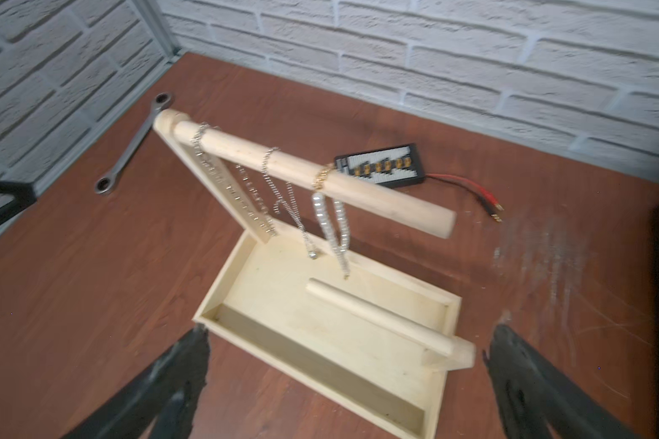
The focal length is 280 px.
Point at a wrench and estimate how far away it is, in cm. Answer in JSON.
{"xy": [163, 100], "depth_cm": 59.4}
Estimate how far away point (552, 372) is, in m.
0.071
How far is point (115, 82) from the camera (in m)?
0.628
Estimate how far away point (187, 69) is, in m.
0.639
